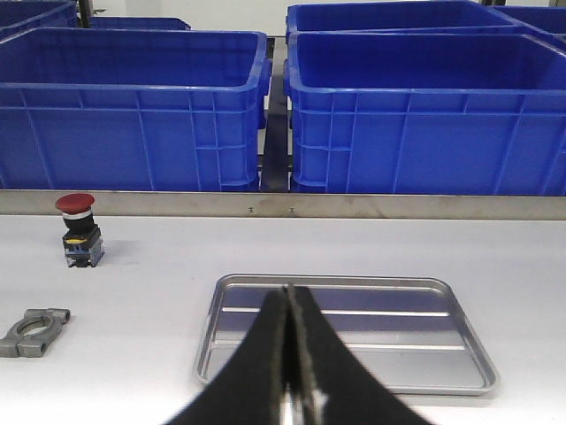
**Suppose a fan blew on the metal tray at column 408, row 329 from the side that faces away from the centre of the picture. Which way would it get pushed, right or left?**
Left

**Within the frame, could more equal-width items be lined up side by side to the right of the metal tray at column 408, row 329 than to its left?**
No

